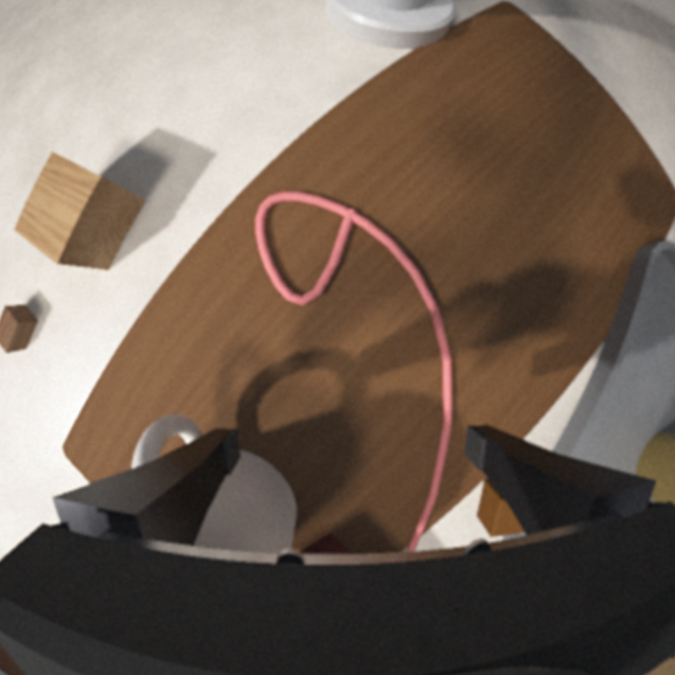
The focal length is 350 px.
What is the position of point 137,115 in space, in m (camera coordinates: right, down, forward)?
(-0.134, -0.158, 0.178)

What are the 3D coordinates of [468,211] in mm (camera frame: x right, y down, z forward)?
(77, -76, 188)

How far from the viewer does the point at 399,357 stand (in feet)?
0.636

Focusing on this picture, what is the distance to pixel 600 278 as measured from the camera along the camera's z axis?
0.192 metres

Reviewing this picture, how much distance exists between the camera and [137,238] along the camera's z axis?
18.6cm

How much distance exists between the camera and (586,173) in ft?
0.611

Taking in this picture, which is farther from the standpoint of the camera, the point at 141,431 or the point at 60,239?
the point at 141,431

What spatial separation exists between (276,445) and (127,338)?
4.54 inches

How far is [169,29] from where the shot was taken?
0.563ft

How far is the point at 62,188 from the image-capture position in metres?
0.133

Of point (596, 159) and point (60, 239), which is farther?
point (596, 159)

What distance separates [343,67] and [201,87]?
9.3 centimetres

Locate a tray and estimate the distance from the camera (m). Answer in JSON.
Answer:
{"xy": [660, 368], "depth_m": 0.196}

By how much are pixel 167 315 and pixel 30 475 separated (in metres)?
0.206

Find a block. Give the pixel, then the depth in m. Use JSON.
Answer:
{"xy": [78, 215], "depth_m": 0.135}

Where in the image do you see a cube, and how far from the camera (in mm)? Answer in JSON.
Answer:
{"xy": [496, 514], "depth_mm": 177}

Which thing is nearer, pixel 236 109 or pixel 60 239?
pixel 60 239

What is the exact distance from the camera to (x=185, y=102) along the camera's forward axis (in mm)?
179

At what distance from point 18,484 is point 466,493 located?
37.6cm

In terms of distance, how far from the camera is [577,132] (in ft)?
0.602
